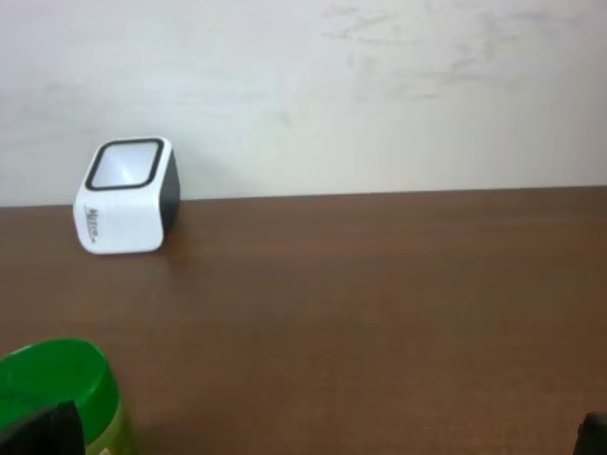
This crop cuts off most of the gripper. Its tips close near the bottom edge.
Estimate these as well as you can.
Q1. Distance, please: fingertips to the green-lidded jar. In mm, please.
A1. 197 mm.

